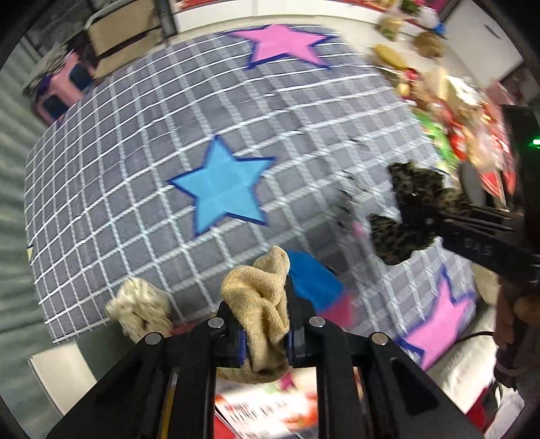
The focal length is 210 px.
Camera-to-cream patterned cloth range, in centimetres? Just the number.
18.2
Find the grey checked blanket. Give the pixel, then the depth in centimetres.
x=141, y=176, 23.3 cm
